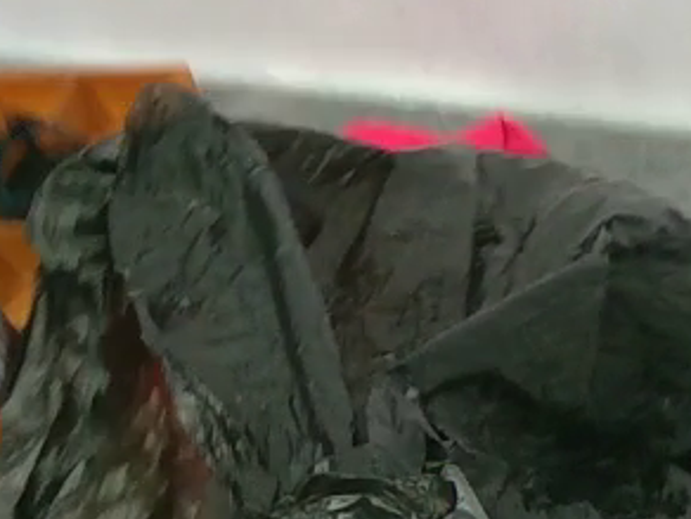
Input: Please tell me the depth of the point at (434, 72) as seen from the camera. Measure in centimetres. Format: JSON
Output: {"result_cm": 77.0}
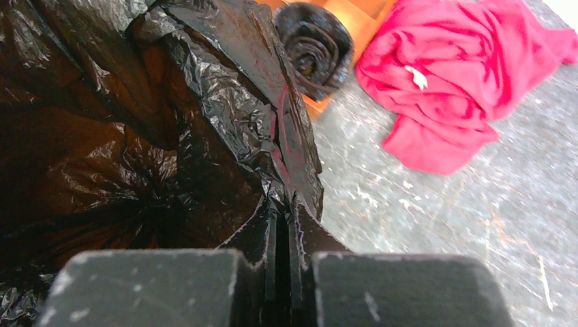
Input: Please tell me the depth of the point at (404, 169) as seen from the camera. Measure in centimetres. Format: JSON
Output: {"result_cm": 39.2}
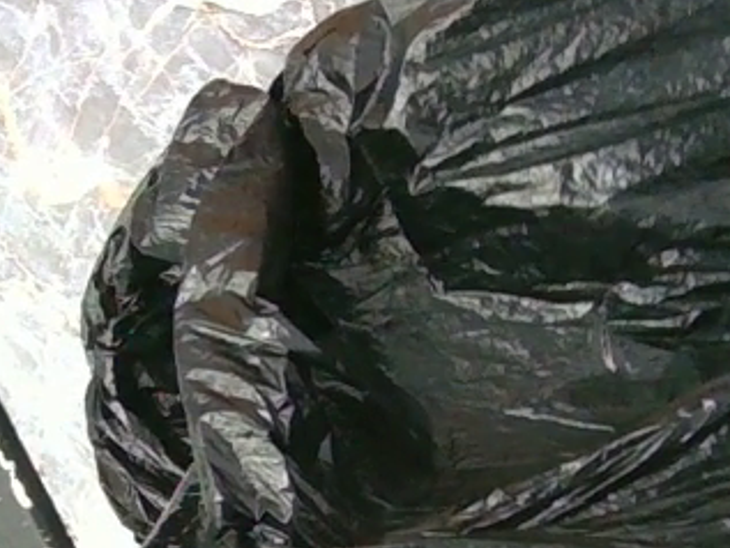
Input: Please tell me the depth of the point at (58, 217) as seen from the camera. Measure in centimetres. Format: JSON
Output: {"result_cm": 26.6}
